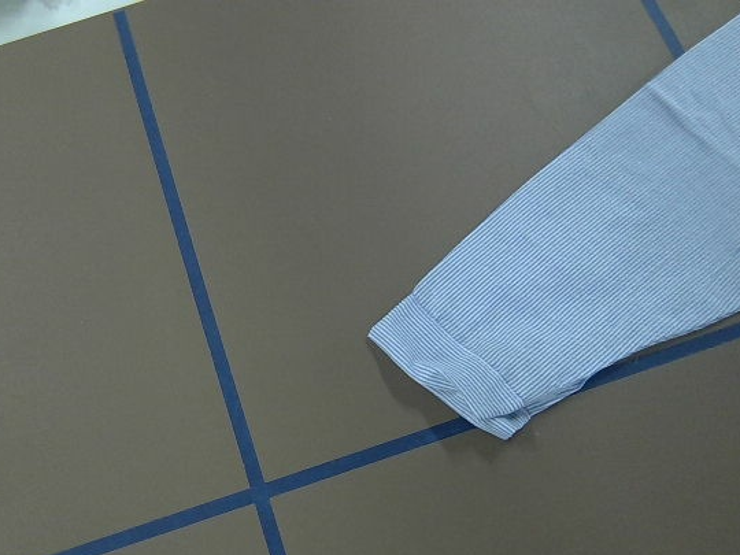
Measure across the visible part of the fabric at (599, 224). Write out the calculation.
Actual span ≈ 14.9 cm
Edges: (551, 164), (687, 331)
Span in the image = √((687 - 551)² + (331 - 164)²) = 215 px
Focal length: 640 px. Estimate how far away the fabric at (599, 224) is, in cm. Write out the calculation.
Depth = focal length · actual span / span in the image = 640 · 14.9 / 215 = 44.4 cm
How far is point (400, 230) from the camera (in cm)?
46.0
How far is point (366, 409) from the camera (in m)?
0.43
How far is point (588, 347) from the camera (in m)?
0.43
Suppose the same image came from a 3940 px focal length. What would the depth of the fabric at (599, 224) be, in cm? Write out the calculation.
Depth = focal length · actual span / span in the image = 3940 · 14.9 / 215 = 273.1 cm
